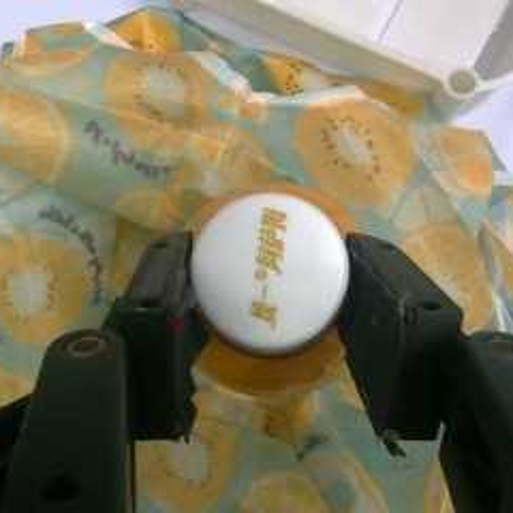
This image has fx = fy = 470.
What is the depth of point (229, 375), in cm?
10.9
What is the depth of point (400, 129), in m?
0.178
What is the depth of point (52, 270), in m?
0.192
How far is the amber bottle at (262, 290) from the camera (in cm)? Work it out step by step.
Physical size ≈ 3.0 cm
Edge pixels: (195, 290), (345, 290)
Size in the image = 345 - 195 = 150 px
Depth = focal length · physical size / size in the image = 470 · 3.0 / 150 = 9.4 cm
